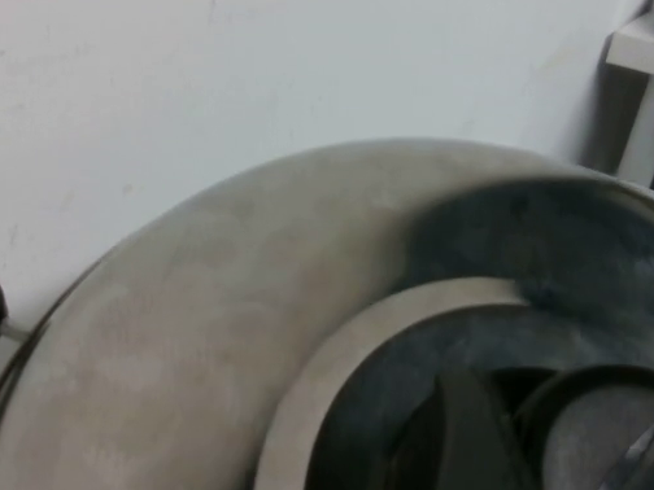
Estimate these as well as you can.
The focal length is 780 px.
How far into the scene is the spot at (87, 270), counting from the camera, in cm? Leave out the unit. 27.7
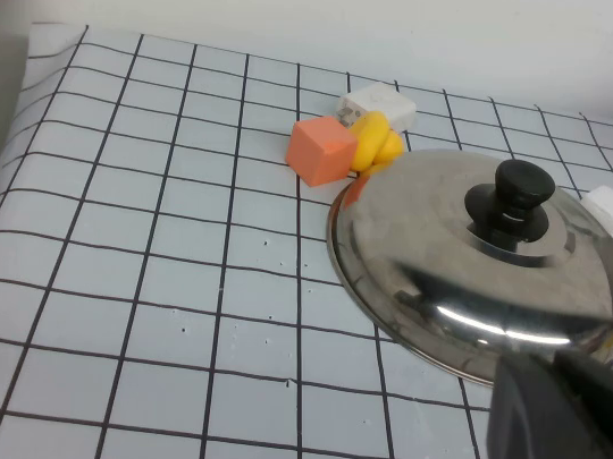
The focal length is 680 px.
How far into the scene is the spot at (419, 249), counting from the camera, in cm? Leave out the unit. 44.0
